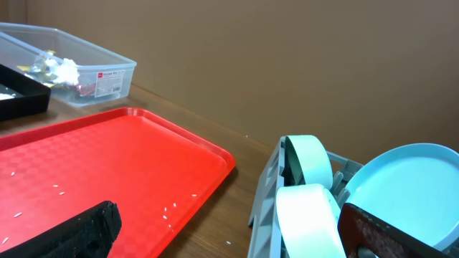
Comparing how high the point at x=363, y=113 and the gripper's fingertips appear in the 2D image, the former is higher.
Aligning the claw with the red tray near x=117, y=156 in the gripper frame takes 19.3cm left and 14.0cm down.
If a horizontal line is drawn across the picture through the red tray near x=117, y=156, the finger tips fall below it.
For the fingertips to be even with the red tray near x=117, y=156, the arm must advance 27.2cm.
